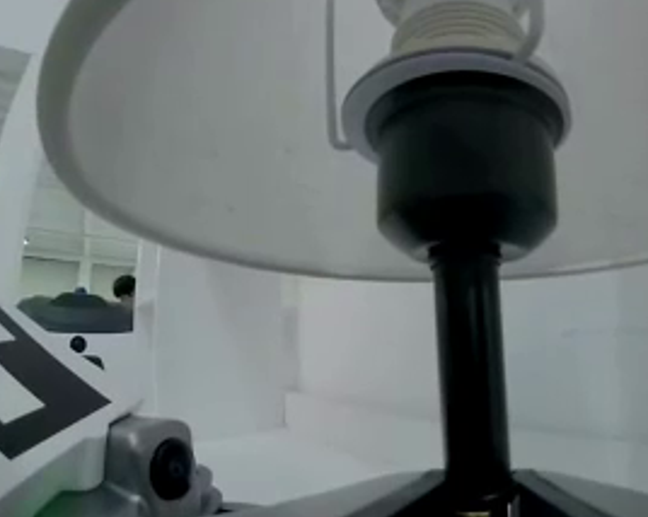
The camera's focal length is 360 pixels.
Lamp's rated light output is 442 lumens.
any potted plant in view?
No, no potted plant visible.
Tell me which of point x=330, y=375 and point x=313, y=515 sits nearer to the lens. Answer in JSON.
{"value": "point x=313, y=515"}
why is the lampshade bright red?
The lampshade isn't red, it's a pale white or grey.
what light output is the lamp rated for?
It's rated for 442 lumens.
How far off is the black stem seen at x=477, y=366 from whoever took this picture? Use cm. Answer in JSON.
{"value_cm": 8.6}
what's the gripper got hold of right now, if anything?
I can't tell for sure, but the dark parts at the bottom edge seem to meet around the base of the lamp's black pole.
